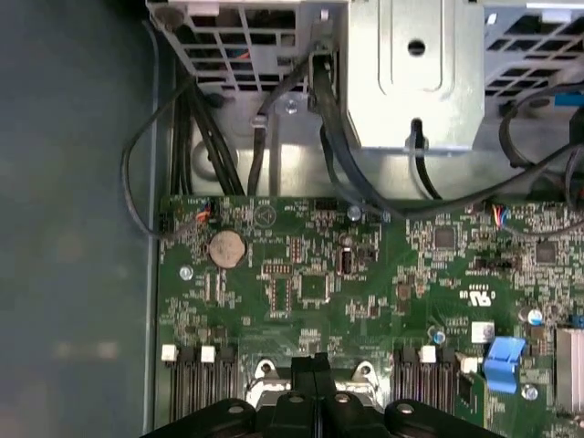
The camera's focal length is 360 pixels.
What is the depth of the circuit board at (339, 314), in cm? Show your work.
Physical span ≈ 23.3 cm
Opposite edges: (157, 310), (568, 321)
Span in the image = √((568 - 157)² + (321 - 310)²) = 411 px
Distance = focal length × physical span / span in the image = 360 × 23.3 / 411 = 20.4 cm
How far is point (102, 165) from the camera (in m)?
0.149
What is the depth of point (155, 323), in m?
0.204
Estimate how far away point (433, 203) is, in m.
0.204
